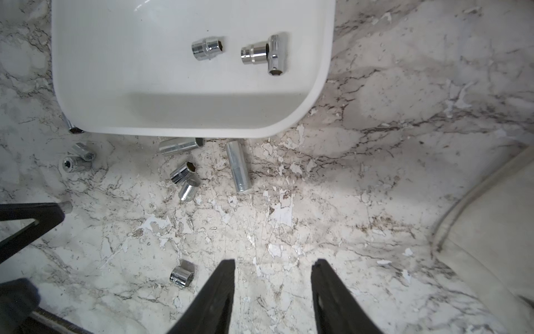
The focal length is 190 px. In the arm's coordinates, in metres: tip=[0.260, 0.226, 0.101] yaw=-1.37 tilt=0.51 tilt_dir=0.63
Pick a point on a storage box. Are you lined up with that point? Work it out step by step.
Storage box: pixel (86, 86)
Where the gripper would land: (290, 218)
Offset right in the image ≈ -0.200 m
Offset up in the image ≈ 0.123 m
Image right, in the arm's axes = (cos(yaw), sin(yaw)) = (cos(-1.37), sin(-1.37)) = (0.199, -0.980)
Image up, in the arm's axes = (-sin(yaw), cos(yaw)) = (0.980, 0.199)
Move = offset right · image right + offset up · image up = -0.200 · (0.199, -0.980) + 0.123 · (0.980, 0.199) = (0.081, 0.220) m
New position = tip + move = (0.260, 0.226) + (0.081, 0.220) = (0.341, 0.446) m
Length of the move = √(0.081² + 0.220²) = 0.234 m
Lined up (within 0.02 m)? 0.234 ≥ 0.02, so no
